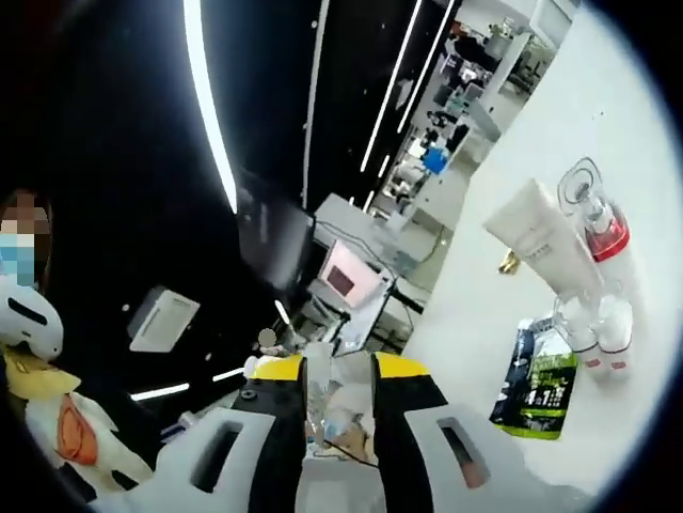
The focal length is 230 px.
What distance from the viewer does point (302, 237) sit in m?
0.725

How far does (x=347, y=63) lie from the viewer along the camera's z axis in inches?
100.20

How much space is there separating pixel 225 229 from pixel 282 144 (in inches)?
56.01

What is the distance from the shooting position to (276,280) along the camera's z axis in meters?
1.096

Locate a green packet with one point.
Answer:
[534, 379]

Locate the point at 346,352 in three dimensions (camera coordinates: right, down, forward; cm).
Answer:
(2.9, 31.9, 72.3)

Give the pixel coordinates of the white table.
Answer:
(555, 139)

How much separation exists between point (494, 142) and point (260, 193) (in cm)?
200.5

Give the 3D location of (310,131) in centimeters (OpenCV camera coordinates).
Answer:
(-41.1, -186.3, 297.1)

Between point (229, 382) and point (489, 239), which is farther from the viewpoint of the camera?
point (229, 382)

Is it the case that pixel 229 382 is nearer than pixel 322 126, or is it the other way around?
pixel 322 126

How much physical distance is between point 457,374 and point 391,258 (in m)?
3.857

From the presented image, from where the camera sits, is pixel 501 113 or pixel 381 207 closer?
pixel 501 113

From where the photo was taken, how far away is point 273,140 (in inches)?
103.67

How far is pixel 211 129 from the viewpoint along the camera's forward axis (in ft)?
5.001

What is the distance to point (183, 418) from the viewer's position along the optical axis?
11.912 ft

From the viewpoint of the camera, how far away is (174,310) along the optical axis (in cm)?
235.0

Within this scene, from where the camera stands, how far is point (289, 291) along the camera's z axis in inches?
43.03

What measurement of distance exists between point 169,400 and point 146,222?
4255mm
